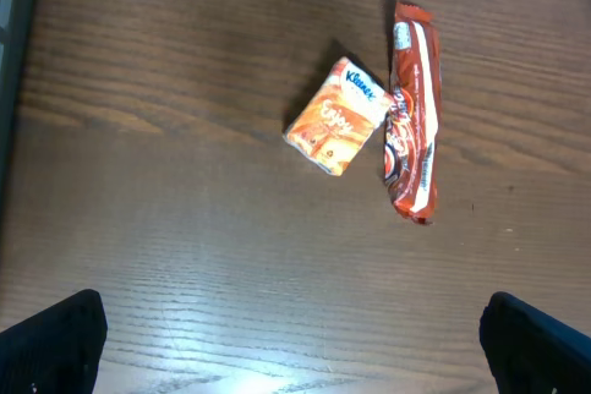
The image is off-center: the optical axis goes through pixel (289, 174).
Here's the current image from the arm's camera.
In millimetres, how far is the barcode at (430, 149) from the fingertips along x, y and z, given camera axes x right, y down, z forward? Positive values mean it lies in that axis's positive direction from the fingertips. (107, -53, 208)
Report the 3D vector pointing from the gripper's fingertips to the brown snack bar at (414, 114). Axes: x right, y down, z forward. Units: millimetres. (95, -80, 208)
